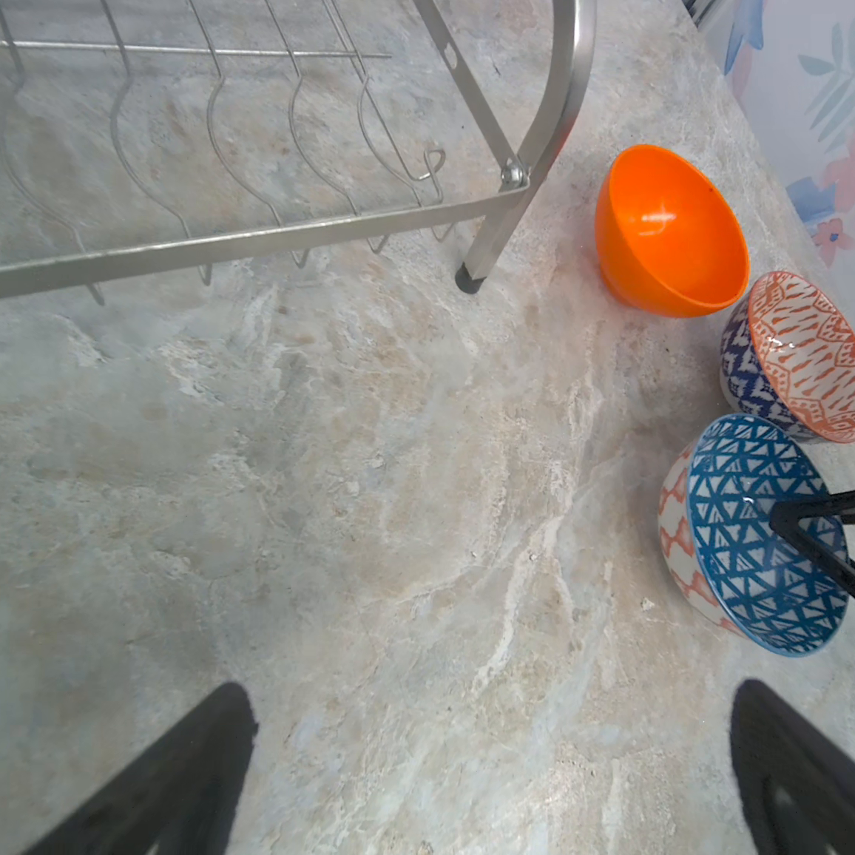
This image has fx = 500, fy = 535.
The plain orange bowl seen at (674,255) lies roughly 32.3 cm from the fingertips.
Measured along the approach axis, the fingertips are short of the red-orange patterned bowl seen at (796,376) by 29.0 cm.
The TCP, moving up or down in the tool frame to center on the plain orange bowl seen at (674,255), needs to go 2.7 cm up.
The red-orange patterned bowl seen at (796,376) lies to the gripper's right.
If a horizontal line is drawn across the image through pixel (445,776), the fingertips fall above it.
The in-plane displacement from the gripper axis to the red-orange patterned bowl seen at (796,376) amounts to 23.2 cm to the right and 5.6 cm down.
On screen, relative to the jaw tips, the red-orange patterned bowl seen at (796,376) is higher.
